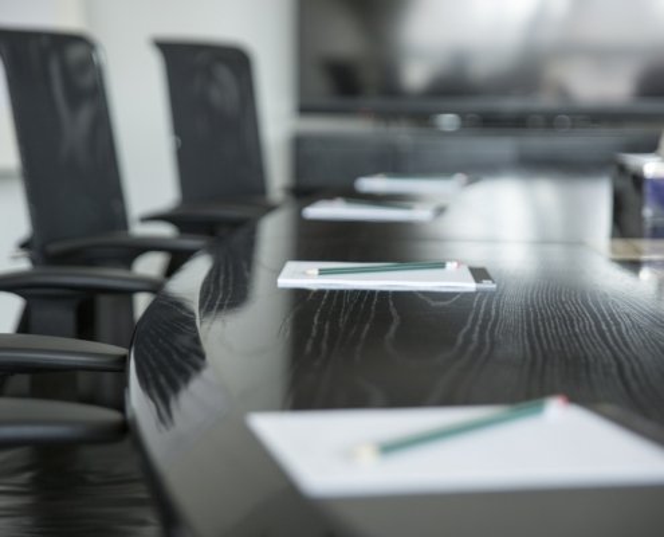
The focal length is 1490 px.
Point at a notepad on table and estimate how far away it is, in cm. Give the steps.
Position in the image: (384, 279)
Edges: (279, 274), (494, 282)
Apparent size = sqrt((494 - 279)^2 + (282 - 274)^2) = 215 px
Physical size: about 27.0 cm
Depth = focal length * physical size / apparent size = 1490 * 27.0 / 215 = 187.1 cm
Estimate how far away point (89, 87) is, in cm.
266.8
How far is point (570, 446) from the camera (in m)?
1.36
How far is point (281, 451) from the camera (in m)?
1.35
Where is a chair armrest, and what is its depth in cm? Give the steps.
Position in the image: (122, 247)
Edges: (46, 251), (207, 242)
Apparent size = sqrt((207 - 46)^2 + (251 - 242)^2) = 161 px
Physical size: about 26.4 cm
Depth = focal length * physical size / apparent size = 1490 * 26.4 / 161 = 244.3 cm
